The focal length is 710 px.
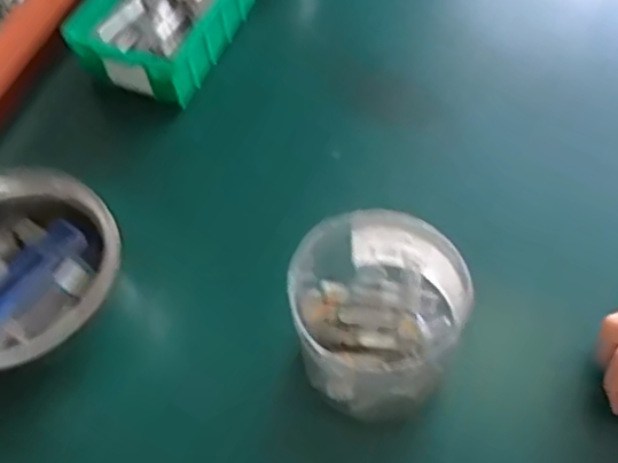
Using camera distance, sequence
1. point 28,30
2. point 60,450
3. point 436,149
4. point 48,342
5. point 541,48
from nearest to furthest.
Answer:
point 48,342 < point 60,450 < point 28,30 < point 541,48 < point 436,149

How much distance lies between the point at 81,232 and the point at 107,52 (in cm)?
15.0

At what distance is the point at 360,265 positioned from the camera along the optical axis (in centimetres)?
47.4

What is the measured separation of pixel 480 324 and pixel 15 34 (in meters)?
0.742

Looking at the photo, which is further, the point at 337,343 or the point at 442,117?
the point at 442,117

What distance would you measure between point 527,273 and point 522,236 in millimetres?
60

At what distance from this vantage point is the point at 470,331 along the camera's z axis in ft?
3.464

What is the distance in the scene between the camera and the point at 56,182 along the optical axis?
462 millimetres

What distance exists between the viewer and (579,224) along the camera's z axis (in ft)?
3.188

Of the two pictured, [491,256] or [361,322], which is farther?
[491,256]

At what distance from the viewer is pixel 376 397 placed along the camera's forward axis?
424 millimetres

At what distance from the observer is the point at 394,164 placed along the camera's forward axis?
101.3 centimetres

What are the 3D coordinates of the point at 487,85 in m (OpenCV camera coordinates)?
(0.242, -0.197, 0.933)

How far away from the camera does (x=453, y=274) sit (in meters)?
0.428

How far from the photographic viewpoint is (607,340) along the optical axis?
1.378 feet

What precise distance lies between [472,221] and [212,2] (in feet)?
1.848

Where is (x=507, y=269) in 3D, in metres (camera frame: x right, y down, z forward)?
(0.291, 0.056, 1.026)

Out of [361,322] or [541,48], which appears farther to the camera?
[541,48]

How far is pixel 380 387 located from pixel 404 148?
61.6 centimetres

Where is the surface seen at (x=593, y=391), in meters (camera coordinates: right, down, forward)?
(0.191, 0.107, 0.470)

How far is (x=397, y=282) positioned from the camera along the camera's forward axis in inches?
18.33

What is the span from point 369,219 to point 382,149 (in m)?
0.587

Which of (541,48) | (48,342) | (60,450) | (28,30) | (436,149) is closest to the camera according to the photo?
(48,342)
